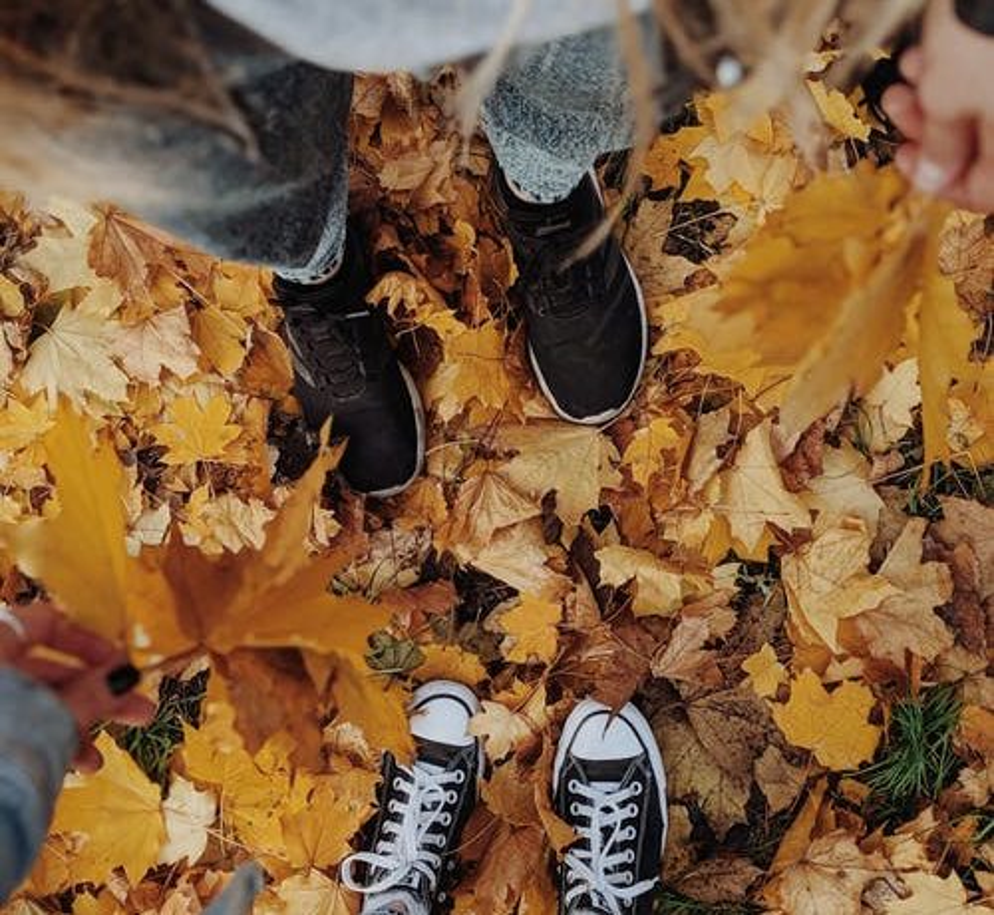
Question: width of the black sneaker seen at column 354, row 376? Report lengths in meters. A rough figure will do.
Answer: 0.1 metres

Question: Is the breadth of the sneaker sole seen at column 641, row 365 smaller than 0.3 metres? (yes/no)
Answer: yes

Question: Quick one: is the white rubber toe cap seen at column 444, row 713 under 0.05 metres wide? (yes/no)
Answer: no

